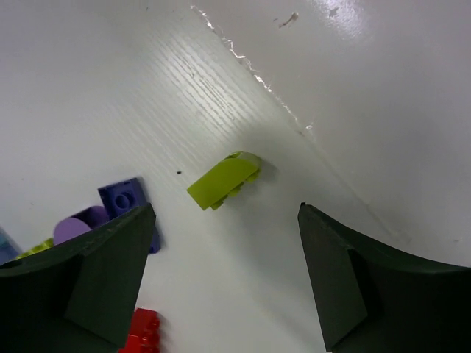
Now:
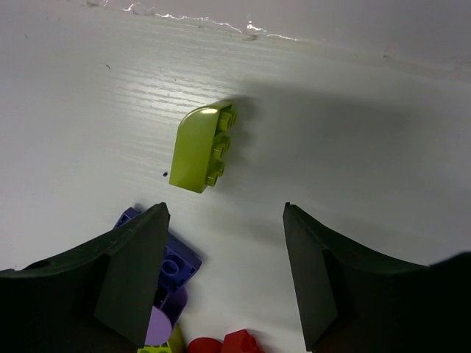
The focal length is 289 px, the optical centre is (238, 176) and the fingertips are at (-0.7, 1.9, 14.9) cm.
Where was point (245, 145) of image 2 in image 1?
[250, 194]
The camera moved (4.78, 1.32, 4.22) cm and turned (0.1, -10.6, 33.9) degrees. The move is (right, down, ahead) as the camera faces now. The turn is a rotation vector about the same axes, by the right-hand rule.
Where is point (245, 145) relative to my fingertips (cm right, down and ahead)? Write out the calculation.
In image 1: (250, 194)
Lens distortion: small
Without the rotation = (250, 194) rotated by (-0.1, 10.6, -33.9) degrees = (310, 169)
Disparity in x = 310 - 245 = 65 px
Pixels from centre = 310 - 238 = 72 px
Depth = (focal length * move right - pixels from centre * move ahead) / disparity = (289 * 4.78 - 72 * 4.22) / 65 = (1381.42 - 303.84) / 65 = 1077.58 / 65 = 16.6 cm
Right of the camera = (x - centre x) * depth / focal length = (245 - 238) * 16.6 / 289 = 0.4 cm
Down from the camera = (y - centre y) * depth / focal length = (145 - 176) * 16.6 / 289 = -1.8 cm
From the fingertips = (right, down, depth) - fingertips = (0.4, -1.8, 16.6) - (-0.7, 1.9, 14.9) = (1.1, -3.7, 1.7) cm
Between the fingers? no
